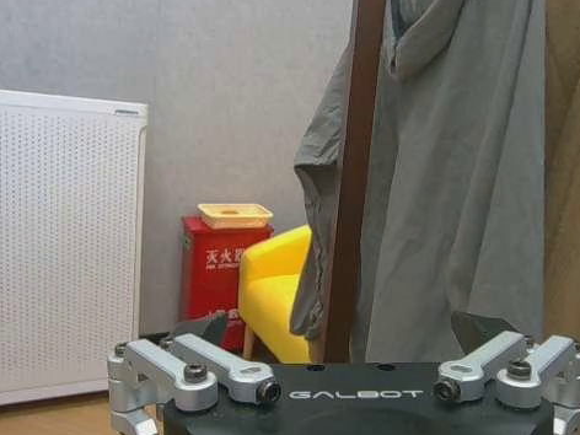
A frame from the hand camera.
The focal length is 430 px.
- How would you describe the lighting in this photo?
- Even, soft indoor light
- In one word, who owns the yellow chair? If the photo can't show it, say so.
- Unknown
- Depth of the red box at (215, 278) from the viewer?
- 1.43 meters
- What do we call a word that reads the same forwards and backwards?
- A word that reads the same in both directions is called a palindrome.
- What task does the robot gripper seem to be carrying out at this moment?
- No clear task is under way, as the gripper is open and holding nothing.
